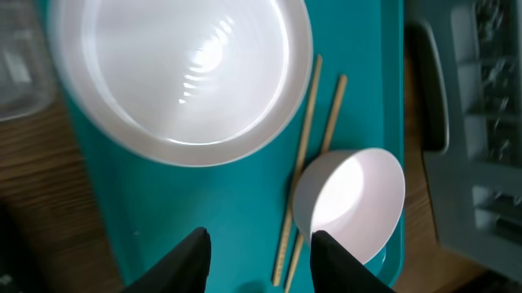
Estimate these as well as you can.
[request] Is the teal tray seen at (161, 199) further left than the gripper is? Return JSON.
[reply] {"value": true}
[request] What's the forward offset of the teal tray from the fingertips along the tool axis, in inches? Return JSON.
[reply] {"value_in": 4.6}
